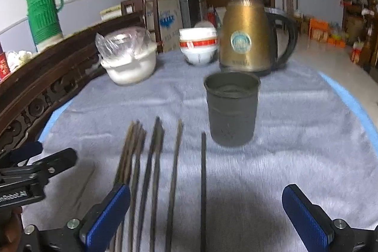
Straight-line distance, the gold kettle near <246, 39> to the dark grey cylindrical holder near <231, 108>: 10.0 inches.
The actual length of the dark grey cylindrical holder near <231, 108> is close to 4.7 inches.
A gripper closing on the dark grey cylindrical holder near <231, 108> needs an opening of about 2.8 inches.
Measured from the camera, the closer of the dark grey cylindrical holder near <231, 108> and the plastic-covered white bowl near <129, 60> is the dark grey cylindrical holder.
